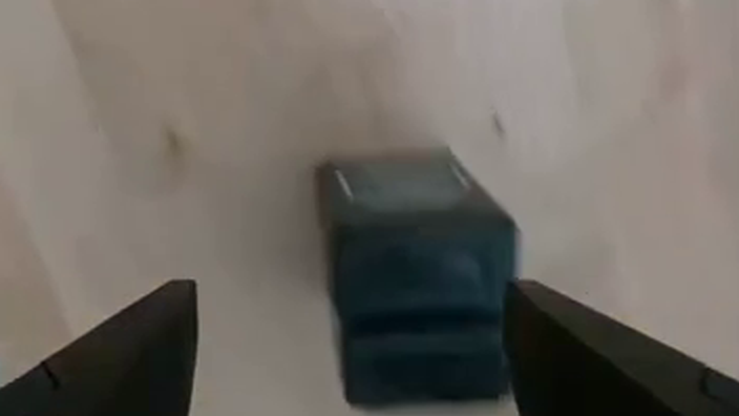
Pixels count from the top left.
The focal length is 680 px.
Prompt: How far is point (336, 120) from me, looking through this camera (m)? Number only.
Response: 0.273

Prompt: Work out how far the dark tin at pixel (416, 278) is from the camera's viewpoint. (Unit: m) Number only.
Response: 0.209

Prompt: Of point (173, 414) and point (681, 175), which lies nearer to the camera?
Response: point (173, 414)

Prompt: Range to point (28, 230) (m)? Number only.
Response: 0.271

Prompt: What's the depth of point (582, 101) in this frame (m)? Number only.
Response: 0.284

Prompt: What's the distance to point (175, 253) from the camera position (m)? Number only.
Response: 0.283

